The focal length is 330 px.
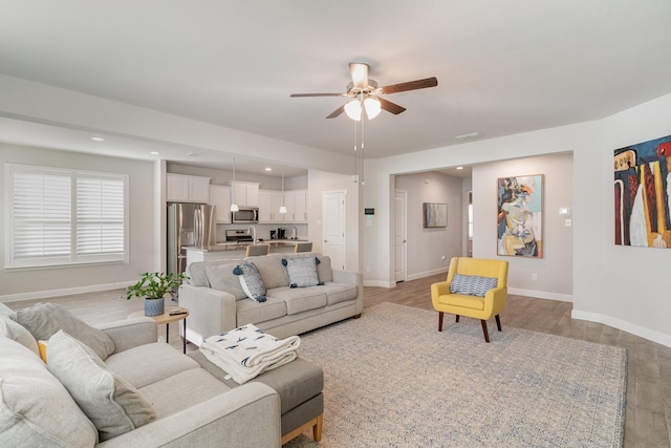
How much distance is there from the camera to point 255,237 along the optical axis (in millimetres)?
7824

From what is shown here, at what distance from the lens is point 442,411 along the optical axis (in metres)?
2.28

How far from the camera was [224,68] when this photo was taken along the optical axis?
281 centimetres

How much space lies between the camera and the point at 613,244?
409cm

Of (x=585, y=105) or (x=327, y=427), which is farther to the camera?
(x=585, y=105)

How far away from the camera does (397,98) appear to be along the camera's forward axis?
11.4 feet

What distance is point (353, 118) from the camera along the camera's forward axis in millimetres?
2926

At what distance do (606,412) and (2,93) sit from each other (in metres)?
5.46

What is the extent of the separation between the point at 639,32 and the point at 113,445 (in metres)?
3.67

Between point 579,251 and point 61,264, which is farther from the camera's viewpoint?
point 61,264

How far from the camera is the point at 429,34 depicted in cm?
229

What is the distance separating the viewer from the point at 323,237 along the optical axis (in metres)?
7.18

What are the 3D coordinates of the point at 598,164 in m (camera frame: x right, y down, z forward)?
(3.38, -0.77, 4.23)

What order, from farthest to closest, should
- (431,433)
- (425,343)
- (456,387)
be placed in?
1. (425,343)
2. (456,387)
3. (431,433)

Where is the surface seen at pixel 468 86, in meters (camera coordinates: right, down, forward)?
(1.28, -1.32, 3.16)

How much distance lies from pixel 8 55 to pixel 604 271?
6.53m

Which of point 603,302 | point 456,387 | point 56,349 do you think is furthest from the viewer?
point 603,302

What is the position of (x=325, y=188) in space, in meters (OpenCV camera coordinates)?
(-0.22, -0.78, 7.17)

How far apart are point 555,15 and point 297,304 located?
10.8ft

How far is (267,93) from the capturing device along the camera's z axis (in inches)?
132

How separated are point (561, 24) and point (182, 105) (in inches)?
140

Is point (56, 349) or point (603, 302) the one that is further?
point (603, 302)

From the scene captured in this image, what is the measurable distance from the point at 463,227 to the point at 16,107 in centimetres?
923
